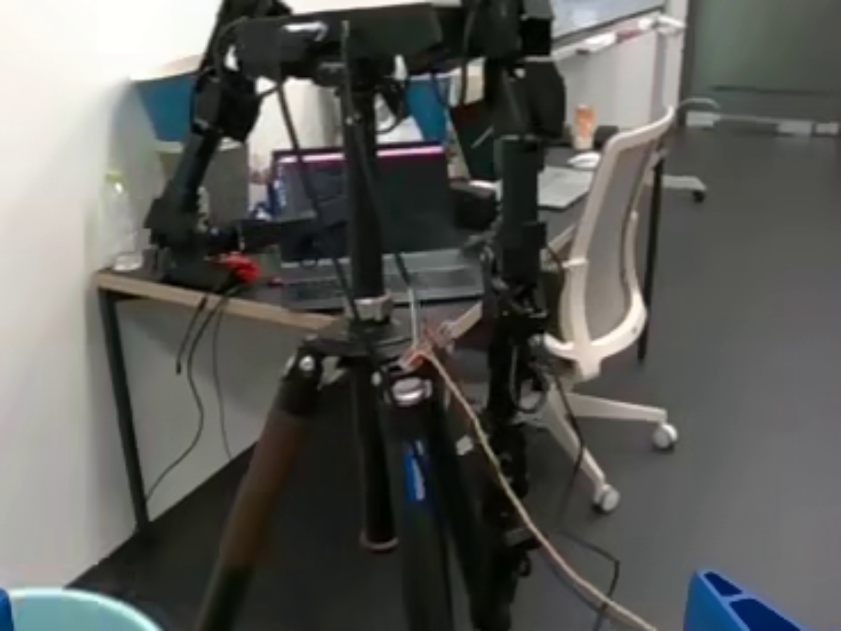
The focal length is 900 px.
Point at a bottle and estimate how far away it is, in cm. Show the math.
Location: (119, 241)
Edges: (121, 174), (121, 270)
Size in the image = 270 − 174 = 96 px
Actual size ≈ 20.0 cm
Depth = focal length × actual size / size in the image = 900 × 20.0 / 96 = 187.5 cm
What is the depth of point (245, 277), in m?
1.769
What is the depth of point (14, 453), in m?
1.794
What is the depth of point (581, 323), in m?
2.086
